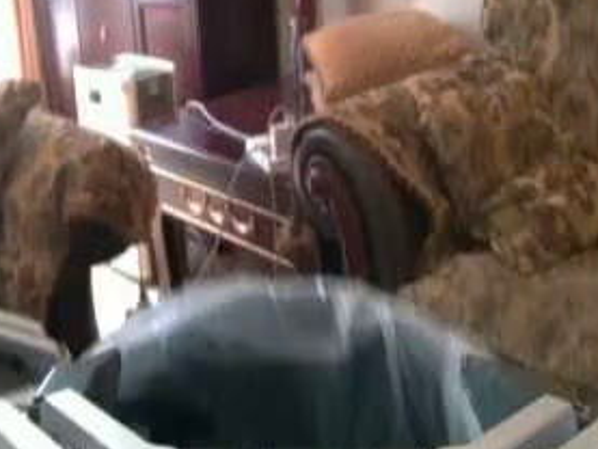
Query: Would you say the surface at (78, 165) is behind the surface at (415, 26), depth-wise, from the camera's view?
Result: no
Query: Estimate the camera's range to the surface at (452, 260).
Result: 1.47 metres
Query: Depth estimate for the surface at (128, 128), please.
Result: 2.41 metres
